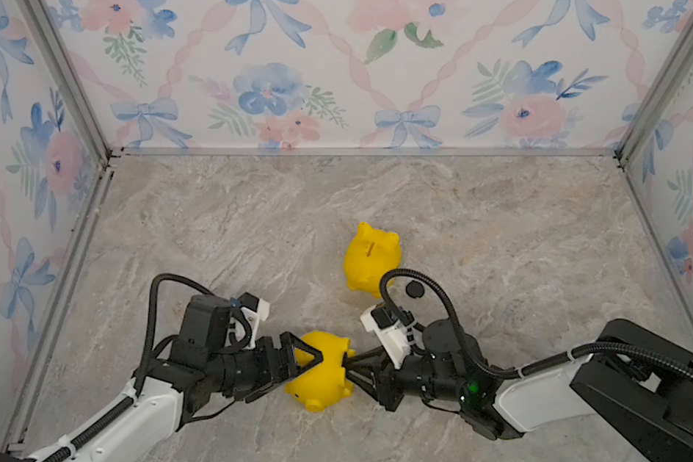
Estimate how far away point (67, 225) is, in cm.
114.9
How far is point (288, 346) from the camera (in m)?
0.77
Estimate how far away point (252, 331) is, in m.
0.79
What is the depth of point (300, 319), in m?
0.98
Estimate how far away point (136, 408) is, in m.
0.56
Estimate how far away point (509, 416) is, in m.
0.67
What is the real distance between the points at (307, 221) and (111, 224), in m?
0.40
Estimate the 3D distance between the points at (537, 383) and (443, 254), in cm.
46.0
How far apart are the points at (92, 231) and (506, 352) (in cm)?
83.4
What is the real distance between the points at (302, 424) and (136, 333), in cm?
33.2
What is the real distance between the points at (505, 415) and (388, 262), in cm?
35.5
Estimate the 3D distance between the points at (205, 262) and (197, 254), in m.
0.03
